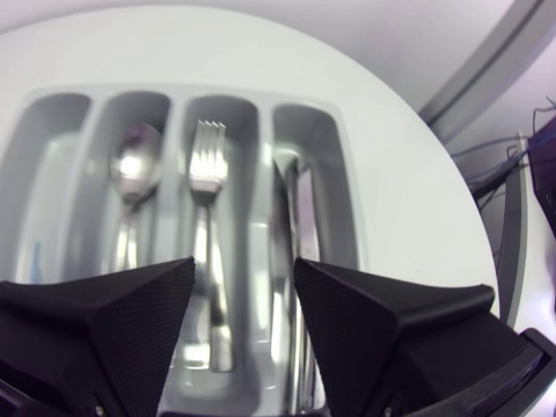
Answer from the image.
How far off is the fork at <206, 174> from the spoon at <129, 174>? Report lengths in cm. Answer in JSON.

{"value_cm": 6.1}

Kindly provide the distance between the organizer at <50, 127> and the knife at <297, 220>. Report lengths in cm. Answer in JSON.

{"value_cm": 24.2}

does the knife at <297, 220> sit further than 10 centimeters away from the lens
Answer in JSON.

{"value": true}

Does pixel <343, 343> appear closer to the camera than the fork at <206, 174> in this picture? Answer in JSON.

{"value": true}

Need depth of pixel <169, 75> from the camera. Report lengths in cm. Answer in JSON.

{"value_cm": 25.0}

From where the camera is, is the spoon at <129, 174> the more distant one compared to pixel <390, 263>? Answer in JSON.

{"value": false}

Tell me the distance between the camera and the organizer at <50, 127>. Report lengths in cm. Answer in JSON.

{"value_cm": 16.6}

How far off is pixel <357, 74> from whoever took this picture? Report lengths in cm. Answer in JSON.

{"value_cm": 34.4}

